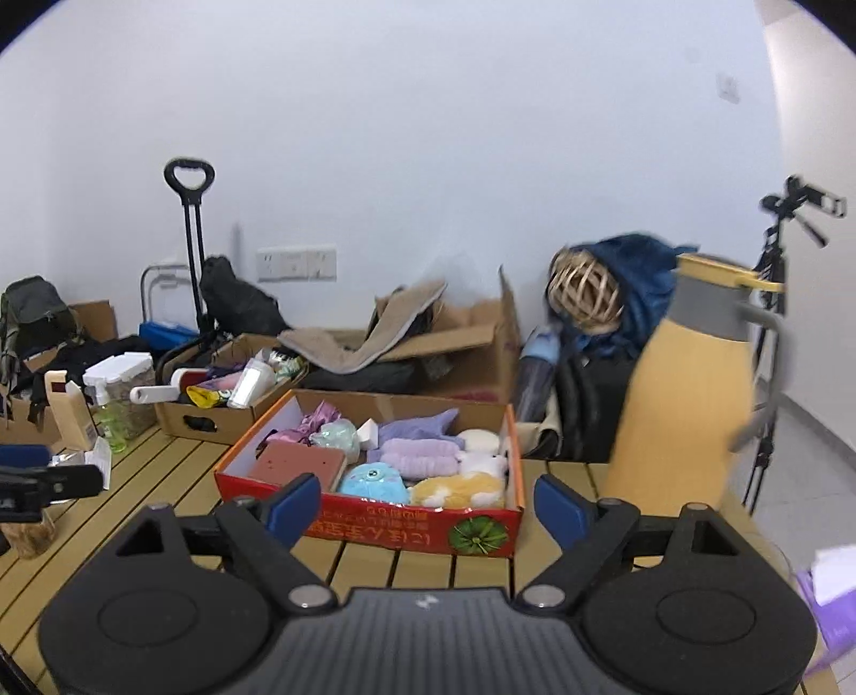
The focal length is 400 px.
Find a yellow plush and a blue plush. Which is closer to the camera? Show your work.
Yellow plush: pixel (463, 491), depth: about 39.5 cm
Blue plush: pixel (372, 480), depth: about 43.5 cm
Depths: 39.5 < 43.5
Closer to the camera: yellow plush
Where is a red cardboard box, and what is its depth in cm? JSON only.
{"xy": [396, 527], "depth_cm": 36.8}
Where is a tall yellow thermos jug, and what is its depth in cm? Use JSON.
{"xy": [690, 391], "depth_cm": 28.6}
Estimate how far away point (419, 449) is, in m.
0.48
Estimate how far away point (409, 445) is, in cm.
48.9
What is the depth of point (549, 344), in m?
0.69
